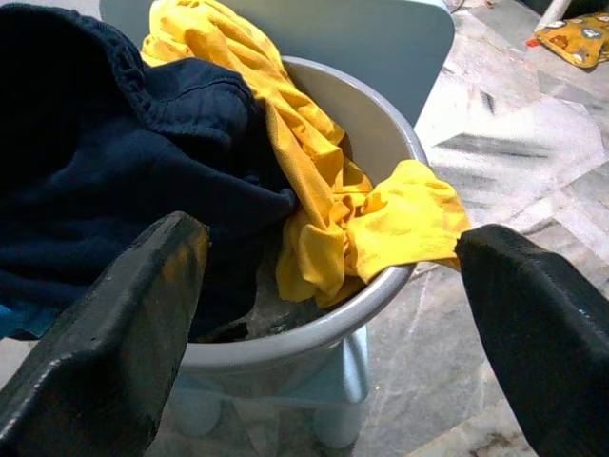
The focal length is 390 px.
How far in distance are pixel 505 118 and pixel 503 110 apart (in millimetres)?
38

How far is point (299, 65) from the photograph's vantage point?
1.293 ft

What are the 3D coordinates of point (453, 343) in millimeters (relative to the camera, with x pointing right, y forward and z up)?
(321, 820, -249)

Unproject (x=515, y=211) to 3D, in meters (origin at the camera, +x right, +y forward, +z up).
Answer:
(0.572, 1.032, 0.040)

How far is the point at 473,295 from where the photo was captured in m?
0.10

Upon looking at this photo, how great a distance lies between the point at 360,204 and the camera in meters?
0.38

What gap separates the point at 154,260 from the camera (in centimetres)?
7.4

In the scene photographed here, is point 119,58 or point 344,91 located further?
point 344,91

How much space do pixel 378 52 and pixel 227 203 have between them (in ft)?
0.91

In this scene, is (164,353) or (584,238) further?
(584,238)

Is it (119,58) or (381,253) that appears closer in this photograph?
(119,58)

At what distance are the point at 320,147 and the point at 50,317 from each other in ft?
0.84

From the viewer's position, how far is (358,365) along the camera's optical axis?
529 millimetres

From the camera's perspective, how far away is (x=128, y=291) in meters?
0.07

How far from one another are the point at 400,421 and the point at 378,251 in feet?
1.93

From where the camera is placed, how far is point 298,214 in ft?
0.96

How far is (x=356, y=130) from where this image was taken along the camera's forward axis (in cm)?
39.6

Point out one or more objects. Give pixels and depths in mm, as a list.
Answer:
- yellow garment (314, 181): 300 mm
